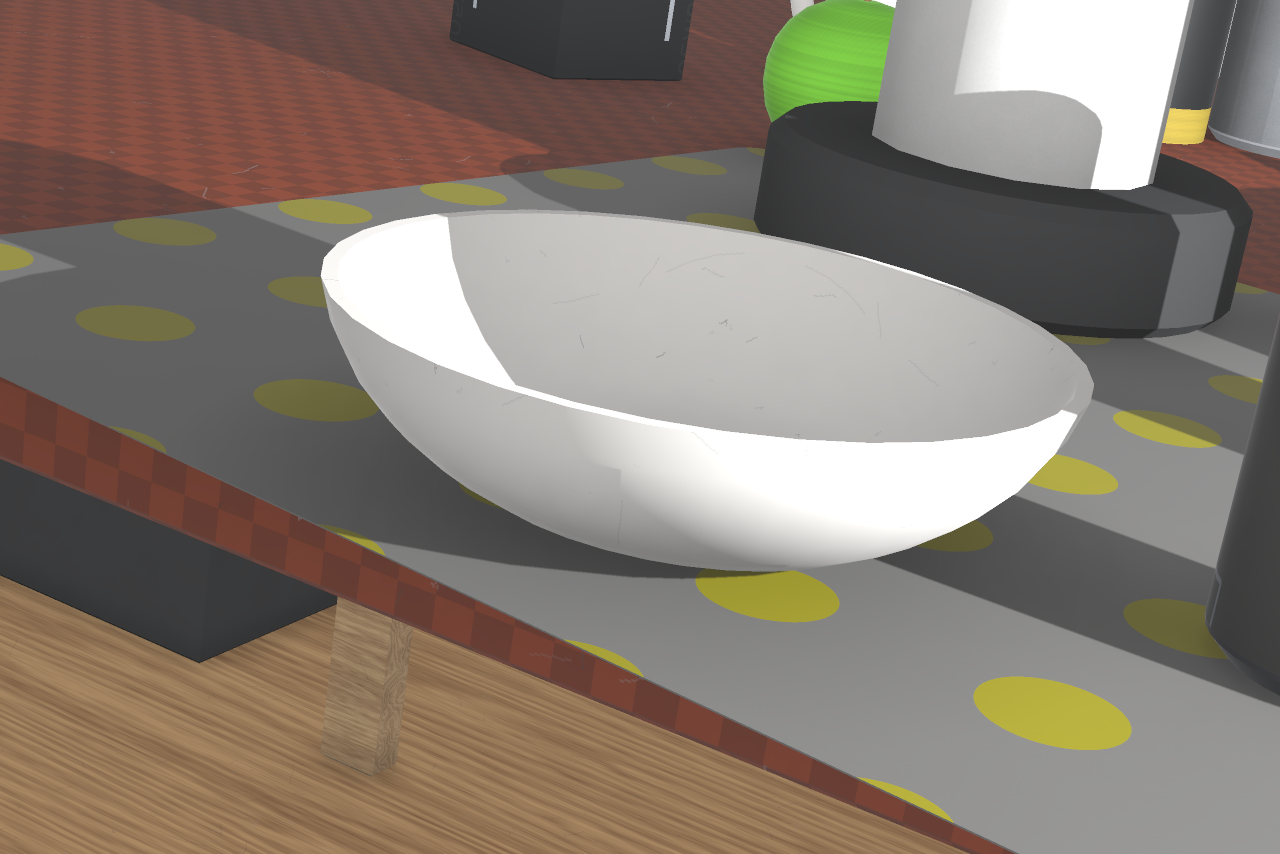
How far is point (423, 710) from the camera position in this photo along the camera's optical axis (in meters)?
2.09

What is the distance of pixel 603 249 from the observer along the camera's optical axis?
464mm

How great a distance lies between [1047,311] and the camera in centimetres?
57.5

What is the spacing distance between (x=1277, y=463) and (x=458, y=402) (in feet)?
0.45

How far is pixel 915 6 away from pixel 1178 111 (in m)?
0.34

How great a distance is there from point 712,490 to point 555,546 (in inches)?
2.06

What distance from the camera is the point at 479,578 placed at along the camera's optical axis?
1.202 feet

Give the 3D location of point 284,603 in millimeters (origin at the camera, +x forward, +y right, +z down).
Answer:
(2200, -363, 180)

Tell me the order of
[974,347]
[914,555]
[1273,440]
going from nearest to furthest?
[1273,440]
[914,555]
[974,347]

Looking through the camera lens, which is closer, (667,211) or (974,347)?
(974,347)

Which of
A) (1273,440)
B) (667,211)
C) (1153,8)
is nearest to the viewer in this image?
(1273,440)

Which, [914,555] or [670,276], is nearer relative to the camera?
[914,555]

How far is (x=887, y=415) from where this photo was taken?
1.454 ft

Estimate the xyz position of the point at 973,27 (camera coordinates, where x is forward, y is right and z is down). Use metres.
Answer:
(0.587, 0.091, -0.109)

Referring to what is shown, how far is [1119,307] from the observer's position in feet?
1.90

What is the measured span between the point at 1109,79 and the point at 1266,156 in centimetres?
36.5

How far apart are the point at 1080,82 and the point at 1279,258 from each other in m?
0.17

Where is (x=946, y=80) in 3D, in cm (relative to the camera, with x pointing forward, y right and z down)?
(59.6, 8.5, -9.6)

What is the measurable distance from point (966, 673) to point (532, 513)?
7.8 centimetres

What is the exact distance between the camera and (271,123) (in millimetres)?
689

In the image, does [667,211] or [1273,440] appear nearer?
[1273,440]

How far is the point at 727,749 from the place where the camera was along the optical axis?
38.1 centimetres

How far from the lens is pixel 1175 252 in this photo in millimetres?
580
